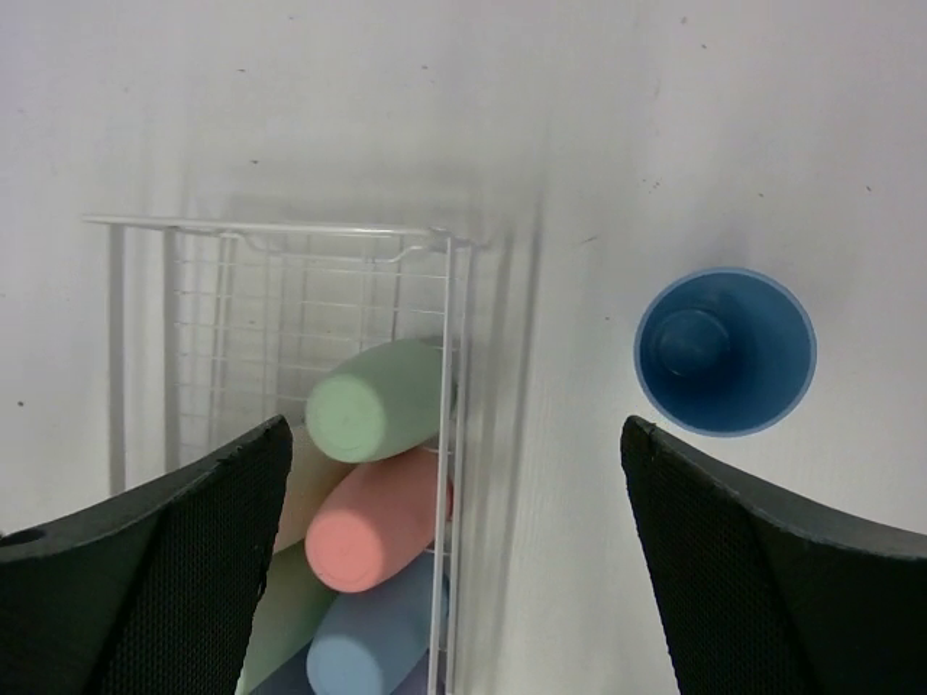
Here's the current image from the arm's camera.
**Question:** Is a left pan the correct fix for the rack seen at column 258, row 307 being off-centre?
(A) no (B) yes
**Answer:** B

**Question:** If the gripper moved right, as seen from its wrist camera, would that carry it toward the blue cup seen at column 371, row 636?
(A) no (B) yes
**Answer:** A

